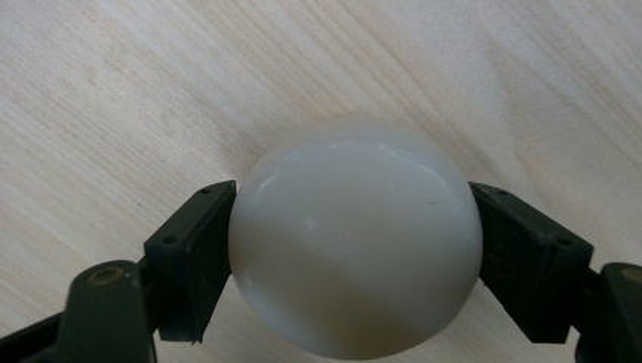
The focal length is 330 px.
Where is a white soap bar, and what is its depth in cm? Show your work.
Position in the image: (355, 227)
Endpoints: (230, 238), (480, 238)
Size in the image = 480 - 230 = 250 px
Actual size ≈ 6.1 cm
Depth = focal length · actual size / size in the image = 330 · 6.1 / 250 = 8.1 cm
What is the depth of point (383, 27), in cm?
9.6
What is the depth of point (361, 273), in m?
0.079
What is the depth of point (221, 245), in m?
0.082
